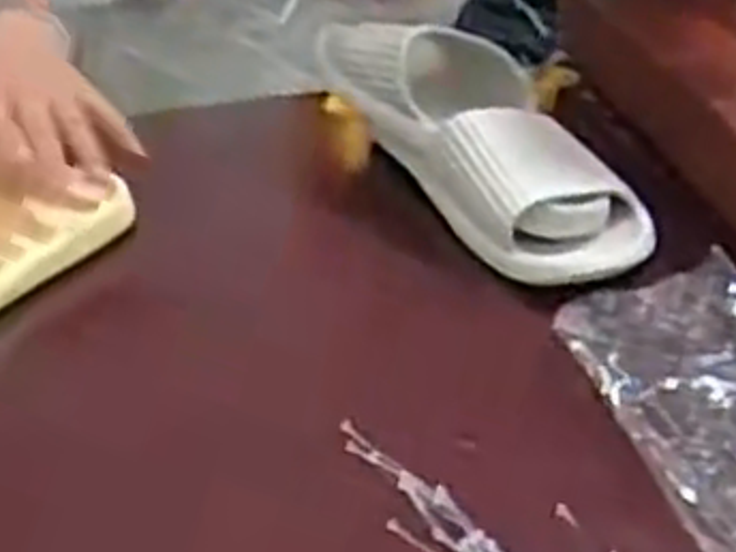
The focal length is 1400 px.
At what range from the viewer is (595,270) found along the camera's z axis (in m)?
0.828

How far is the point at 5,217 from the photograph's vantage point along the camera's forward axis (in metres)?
0.883

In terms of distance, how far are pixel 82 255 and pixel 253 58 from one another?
1.901 m

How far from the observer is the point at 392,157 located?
92.9 cm

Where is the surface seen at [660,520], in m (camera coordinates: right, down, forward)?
(0.136, 0.114, 0.641)

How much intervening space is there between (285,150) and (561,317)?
0.261m

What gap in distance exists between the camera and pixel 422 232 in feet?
2.892

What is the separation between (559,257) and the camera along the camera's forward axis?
0.833 meters

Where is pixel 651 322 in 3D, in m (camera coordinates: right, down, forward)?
(0.157, 0.025, 0.764)

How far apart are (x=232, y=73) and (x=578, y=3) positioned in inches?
63.47

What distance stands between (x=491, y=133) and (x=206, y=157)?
19.5 centimetres

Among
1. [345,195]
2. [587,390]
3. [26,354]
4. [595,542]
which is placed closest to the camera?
[595,542]

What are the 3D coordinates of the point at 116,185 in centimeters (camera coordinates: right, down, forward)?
(-15.8, -5.7, 90.2)

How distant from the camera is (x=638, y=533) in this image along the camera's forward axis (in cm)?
63.6

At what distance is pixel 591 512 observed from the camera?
652mm

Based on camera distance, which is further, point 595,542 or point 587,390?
point 587,390

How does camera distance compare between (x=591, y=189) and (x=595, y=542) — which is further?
(x=591, y=189)

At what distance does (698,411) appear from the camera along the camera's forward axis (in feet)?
2.262

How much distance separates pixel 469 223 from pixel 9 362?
0.921ft

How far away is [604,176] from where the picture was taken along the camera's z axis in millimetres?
883

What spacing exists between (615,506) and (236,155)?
39.9 cm

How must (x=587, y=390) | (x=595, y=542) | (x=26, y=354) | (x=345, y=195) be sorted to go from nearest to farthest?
(x=595, y=542) < (x=587, y=390) < (x=26, y=354) < (x=345, y=195)

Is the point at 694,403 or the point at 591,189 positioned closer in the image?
the point at 694,403
